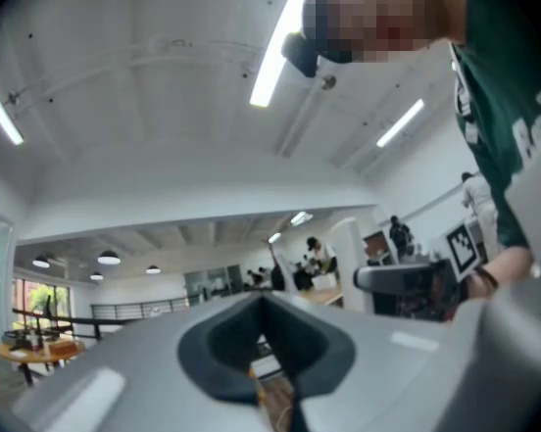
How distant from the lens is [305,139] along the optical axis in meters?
3.003

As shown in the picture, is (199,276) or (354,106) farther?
(199,276)

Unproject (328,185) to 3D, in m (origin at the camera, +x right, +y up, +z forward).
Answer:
(1.344, 0.701, 3.264)

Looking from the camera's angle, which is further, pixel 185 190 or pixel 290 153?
pixel 290 153

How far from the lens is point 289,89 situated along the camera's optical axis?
203.3cm

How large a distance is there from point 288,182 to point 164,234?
18.391 feet

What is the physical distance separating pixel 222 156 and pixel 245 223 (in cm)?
386.0

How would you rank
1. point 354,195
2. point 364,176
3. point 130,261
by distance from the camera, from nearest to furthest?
point 354,195 < point 364,176 < point 130,261

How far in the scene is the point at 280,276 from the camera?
1.670 meters

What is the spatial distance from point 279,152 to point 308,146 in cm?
73.9

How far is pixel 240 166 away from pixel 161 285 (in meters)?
6.683

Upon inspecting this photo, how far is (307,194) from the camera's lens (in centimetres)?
285.9

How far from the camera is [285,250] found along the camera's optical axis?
26.687 feet

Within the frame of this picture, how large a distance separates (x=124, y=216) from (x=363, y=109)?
15.006 ft

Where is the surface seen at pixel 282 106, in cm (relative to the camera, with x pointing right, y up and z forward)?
(24.1, 196.6, 229.7)

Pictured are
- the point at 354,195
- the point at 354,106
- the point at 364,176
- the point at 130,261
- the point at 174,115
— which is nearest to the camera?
the point at 174,115

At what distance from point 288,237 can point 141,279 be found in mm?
7740

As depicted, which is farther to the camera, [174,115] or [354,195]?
[354,195]

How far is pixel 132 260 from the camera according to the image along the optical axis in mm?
5202

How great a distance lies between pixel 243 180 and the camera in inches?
96.96

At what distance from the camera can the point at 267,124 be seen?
8.474ft

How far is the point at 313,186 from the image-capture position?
3037 millimetres

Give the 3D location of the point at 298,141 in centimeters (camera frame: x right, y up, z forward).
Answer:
(58.5, 153.4, 284.4)
